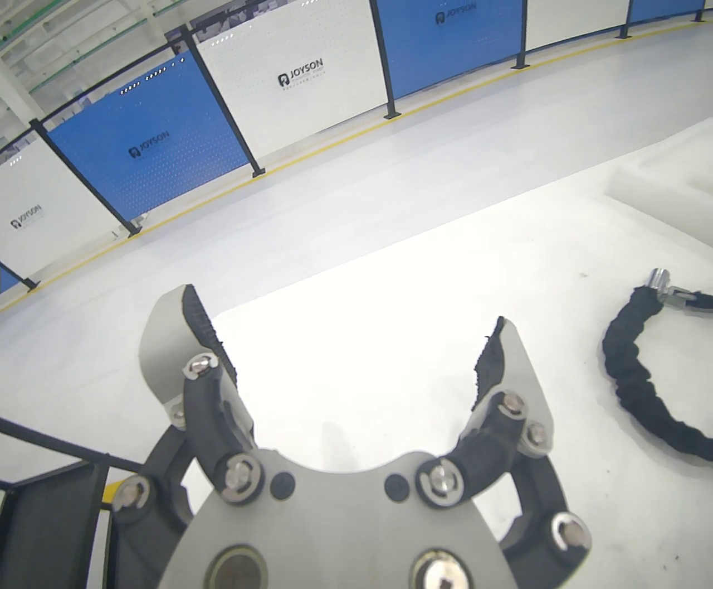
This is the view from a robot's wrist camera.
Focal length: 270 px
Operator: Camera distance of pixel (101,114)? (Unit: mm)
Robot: Approximately 1852 mm.
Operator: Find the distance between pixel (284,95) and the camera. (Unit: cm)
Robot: Around 215.3 cm.
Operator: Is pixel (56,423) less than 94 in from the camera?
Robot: Yes.
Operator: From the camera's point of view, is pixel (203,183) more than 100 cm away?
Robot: Yes.
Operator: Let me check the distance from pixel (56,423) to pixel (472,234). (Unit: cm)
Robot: ~203.8 cm
